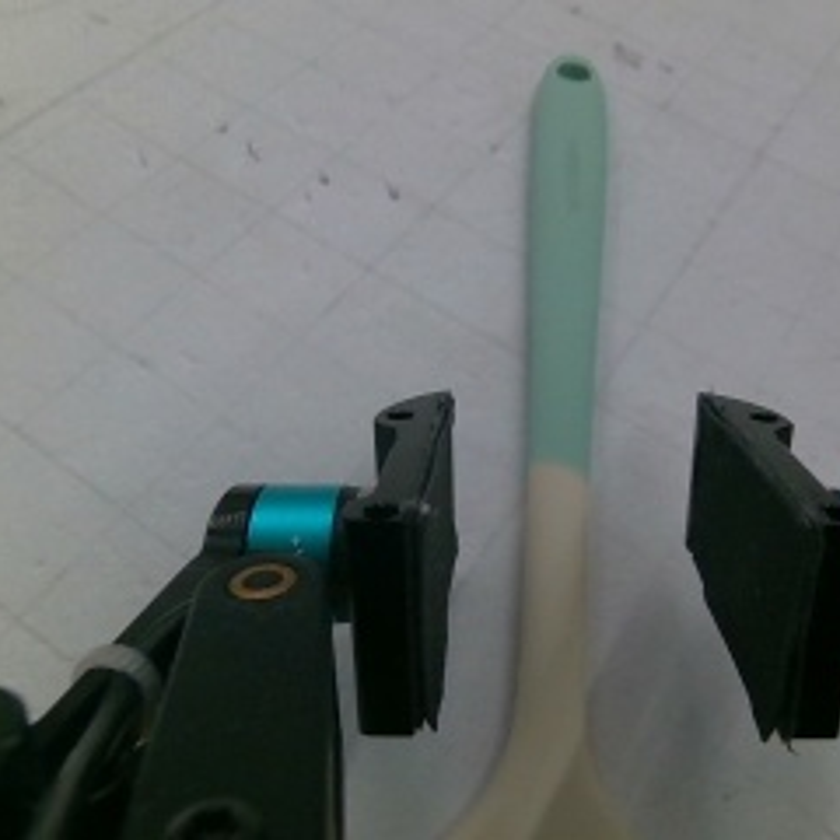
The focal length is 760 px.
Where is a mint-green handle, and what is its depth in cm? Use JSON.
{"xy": [568, 124], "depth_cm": 16.2}
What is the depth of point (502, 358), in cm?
13.4
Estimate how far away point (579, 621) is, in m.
0.11
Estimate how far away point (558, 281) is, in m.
0.14
